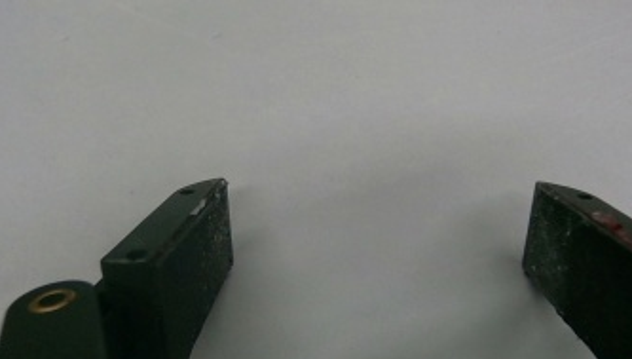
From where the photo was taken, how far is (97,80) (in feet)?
0.469

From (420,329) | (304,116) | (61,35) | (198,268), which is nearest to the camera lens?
(198,268)

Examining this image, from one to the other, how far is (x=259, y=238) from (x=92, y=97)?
0.077 metres

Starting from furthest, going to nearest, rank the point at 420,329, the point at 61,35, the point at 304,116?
1. the point at 61,35
2. the point at 304,116
3. the point at 420,329

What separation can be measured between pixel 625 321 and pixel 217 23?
0.488ft

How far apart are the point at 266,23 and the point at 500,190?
3.96 inches

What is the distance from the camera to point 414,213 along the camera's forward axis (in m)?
0.114

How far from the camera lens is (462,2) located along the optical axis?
0.155 metres

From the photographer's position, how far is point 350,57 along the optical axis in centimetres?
14.3

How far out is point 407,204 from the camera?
0.380 feet

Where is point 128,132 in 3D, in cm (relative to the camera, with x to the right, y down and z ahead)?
(-5.9, -1.5, 13.2)

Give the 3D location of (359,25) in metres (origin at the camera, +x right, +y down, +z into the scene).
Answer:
(0.016, -0.056, 0.151)

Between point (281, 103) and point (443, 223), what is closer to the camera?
point (443, 223)

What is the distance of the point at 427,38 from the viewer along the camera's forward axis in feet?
0.480

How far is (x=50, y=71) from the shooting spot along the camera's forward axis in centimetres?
14.6

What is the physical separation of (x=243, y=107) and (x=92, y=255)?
61 millimetres

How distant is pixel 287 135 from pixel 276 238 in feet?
0.110

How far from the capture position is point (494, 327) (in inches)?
3.88

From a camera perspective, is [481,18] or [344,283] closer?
[344,283]

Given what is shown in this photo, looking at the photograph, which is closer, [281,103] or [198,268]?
[198,268]

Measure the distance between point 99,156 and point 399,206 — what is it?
91 mm

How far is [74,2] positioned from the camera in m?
0.163

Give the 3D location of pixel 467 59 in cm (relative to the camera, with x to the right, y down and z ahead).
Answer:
(5.3, -4.2, 14.1)
